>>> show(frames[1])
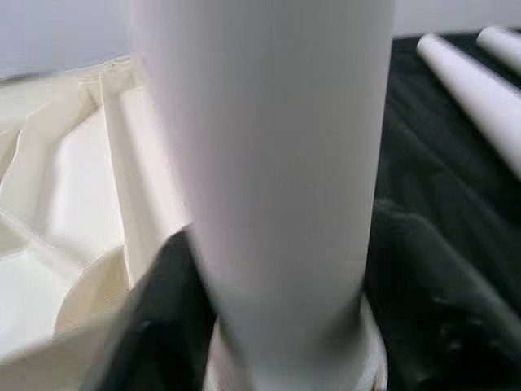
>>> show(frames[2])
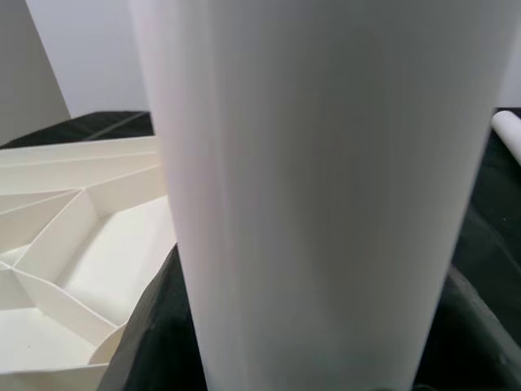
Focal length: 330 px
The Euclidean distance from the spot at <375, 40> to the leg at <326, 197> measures 0.021 m.
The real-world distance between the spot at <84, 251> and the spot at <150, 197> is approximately 0.077 m.
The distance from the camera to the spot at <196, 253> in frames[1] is 0.065 m.
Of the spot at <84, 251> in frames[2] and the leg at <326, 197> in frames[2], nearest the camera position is the leg at <326, 197> in frames[2].
